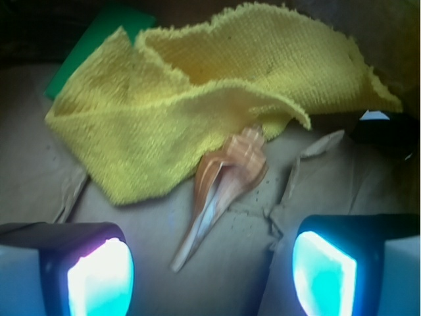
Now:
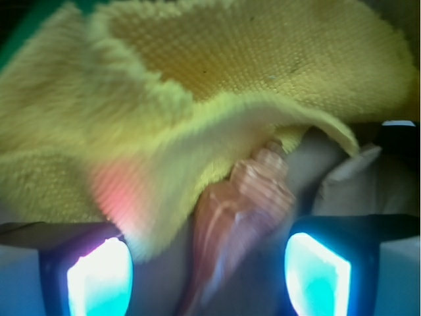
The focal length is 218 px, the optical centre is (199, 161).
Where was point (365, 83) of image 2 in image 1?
[323, 79]
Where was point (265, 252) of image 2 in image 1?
[248, 210]
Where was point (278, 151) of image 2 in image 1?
[257, 129]
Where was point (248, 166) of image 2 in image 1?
[233, 137]
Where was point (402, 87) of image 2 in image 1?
[354, 82]
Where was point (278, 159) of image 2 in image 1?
[256, 134]
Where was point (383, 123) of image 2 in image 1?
[360, 118]
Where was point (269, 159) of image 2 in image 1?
[249, 134]
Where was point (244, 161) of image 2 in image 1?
[230, 135]
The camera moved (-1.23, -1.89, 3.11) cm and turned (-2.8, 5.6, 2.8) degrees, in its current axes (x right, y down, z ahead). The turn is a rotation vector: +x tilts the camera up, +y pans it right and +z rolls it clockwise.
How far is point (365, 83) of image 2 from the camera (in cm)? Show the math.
In image 1: (323, 79)
Lens distortion: too large to triangulate
Depth: about 7.4 cm
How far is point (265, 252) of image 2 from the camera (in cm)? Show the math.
In image 1: (248, 210)
Lens distortion: small
With the camera's turn undone = (248, 210) rotated by (2.8, -5.6, -2.8) degrees = (228, 196)
Shift in y = 196 - 252 = -56 px
Pixels from centre = 196 - 161 = 35 px
Depth = (focal length * move down - pixels from centre * move ahead) / shift = (218 * (-1.89) - 35 * 3.11) / (-56) = (-412.02 - 108.85) / (-56) = -520.87 / (-56) = 9.3 cm
